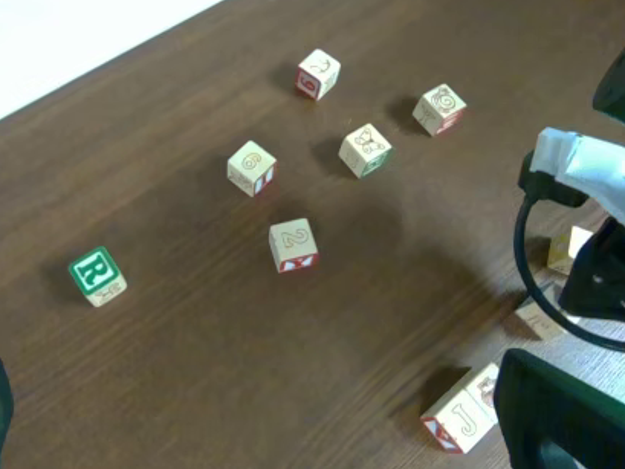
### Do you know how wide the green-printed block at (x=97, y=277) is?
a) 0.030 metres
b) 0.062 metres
a) 0.030 metres

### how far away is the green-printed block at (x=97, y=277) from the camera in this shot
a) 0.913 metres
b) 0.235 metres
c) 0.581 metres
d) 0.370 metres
d) 0.370 metres

